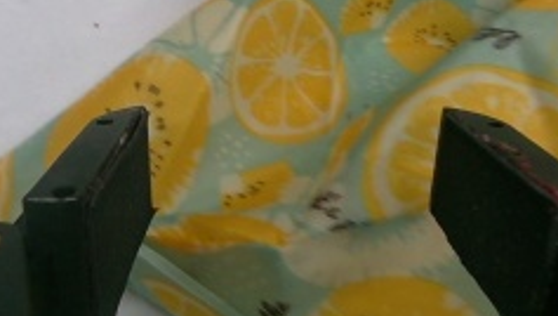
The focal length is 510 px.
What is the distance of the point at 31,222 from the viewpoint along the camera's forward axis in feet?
0.218

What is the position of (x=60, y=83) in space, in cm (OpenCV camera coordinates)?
(-7.7, -2.6, 17.3)

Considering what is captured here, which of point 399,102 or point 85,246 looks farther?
point 399,102

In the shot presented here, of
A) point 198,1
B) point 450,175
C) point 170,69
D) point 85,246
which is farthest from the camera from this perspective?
point 198,1

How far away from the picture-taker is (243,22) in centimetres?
14.7

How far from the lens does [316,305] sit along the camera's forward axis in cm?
12.0

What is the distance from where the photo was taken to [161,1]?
0.641ft

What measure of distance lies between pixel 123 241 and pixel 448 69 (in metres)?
0.083

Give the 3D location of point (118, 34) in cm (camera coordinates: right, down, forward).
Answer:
(-6.0, -4.6, 18.5)

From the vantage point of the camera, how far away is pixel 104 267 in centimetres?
7.3

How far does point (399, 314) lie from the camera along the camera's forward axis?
0.120 meters

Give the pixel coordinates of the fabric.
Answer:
(300, 187)

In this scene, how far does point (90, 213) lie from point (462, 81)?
8.8cm

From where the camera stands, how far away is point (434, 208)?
11.2cm

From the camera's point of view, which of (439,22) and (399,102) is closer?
(399,102)

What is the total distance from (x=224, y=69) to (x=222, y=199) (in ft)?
0.123

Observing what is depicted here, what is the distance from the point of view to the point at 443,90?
119 mm

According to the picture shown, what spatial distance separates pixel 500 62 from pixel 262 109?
0.069 metres
